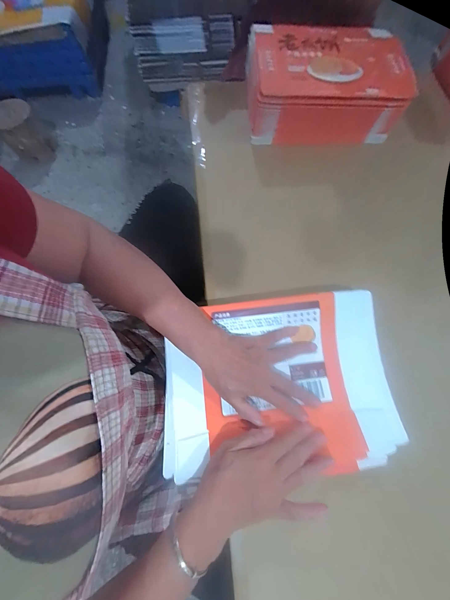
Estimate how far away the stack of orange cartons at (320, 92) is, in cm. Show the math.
Edge pixels: (246, 85), (416, 85)
Actual span ≈ 36.9 cm
Span in pixels = 416 - 246 = 170 px
Focal length ≈ 230 px
Depth = focal length × actual span / span in pixels = 230 × 36.9 / 170 = 49.9 cm
